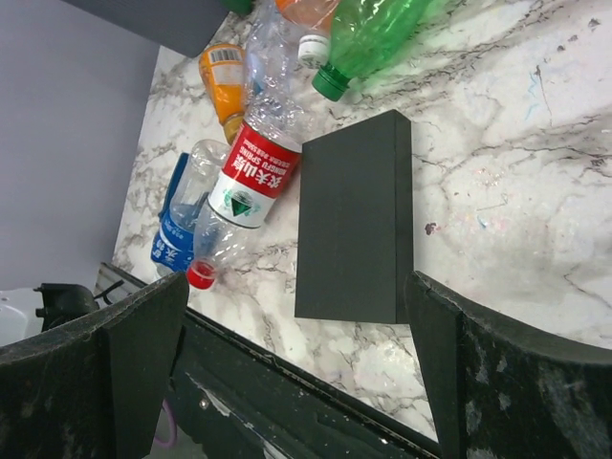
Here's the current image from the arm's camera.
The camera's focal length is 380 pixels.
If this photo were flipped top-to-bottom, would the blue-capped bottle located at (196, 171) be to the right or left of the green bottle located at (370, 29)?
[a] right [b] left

[b] left

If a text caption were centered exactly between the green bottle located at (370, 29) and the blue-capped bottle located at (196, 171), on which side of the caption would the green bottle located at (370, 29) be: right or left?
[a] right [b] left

[a] right

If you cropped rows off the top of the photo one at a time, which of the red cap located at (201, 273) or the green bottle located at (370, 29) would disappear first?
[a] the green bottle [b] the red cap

[a] the green bottle

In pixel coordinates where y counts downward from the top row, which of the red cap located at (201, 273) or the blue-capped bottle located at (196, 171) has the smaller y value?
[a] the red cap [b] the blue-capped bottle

[b] the blue-capped bottle

